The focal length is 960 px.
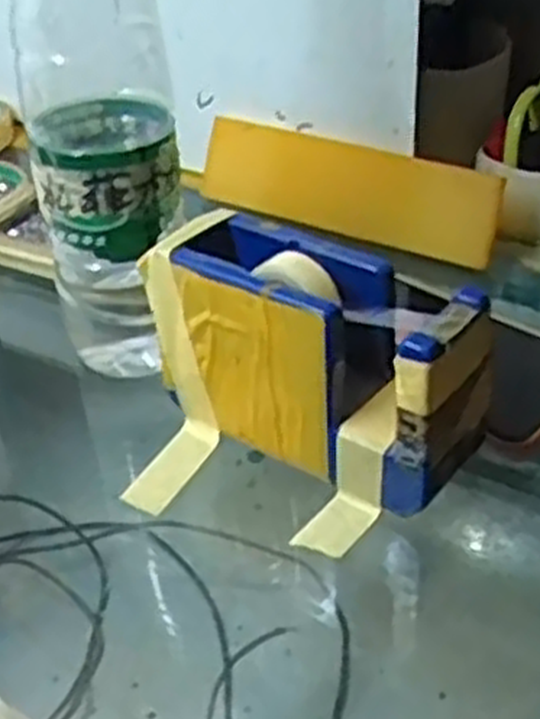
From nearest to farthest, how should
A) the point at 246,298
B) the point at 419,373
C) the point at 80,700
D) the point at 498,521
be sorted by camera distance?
the point at 419,373, the point at 246,298, the point at 80,700, the point at 498,521

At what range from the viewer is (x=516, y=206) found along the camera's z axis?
545 millimetres

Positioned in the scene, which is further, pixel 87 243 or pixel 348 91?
pixel 348 91

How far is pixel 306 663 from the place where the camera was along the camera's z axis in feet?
1.725

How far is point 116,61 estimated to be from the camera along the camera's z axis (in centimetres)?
40.7

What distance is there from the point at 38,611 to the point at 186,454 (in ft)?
0.690

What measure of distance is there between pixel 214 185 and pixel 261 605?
259 millimetres

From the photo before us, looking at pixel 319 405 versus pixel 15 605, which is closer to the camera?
pixel 319 405

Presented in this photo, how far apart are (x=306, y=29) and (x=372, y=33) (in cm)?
4.6

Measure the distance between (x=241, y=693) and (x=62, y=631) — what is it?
0.368 ft

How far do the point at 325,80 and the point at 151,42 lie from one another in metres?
0.164

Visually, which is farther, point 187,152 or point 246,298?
point 187,152

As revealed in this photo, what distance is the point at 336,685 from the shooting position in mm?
510

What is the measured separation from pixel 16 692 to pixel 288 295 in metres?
0.305

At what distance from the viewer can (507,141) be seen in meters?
0.539

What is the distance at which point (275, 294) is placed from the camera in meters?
0.352

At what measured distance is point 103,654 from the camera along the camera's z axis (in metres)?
0.537

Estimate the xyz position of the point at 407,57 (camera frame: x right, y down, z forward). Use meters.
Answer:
(0.072, -0.158, 0.504)

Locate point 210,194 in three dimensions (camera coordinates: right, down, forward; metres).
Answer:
(-0.038, -0.105, 0.611)

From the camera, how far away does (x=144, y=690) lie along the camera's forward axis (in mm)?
515

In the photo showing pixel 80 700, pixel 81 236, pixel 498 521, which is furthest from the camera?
pixel 498 521

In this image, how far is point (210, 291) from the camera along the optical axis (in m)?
0.371

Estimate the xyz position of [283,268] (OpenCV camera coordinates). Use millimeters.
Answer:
(5, -34, 361)
